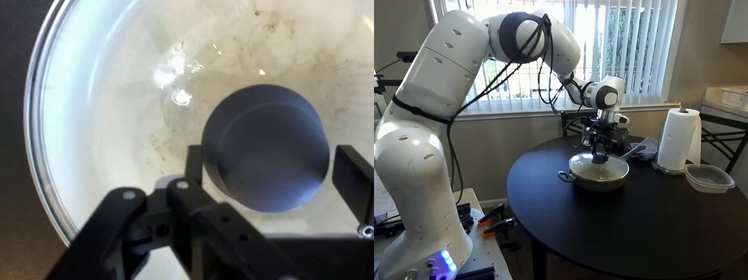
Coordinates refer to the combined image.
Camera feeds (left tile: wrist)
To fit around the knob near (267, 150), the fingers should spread 6 cm.
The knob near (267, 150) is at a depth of 16 cm.
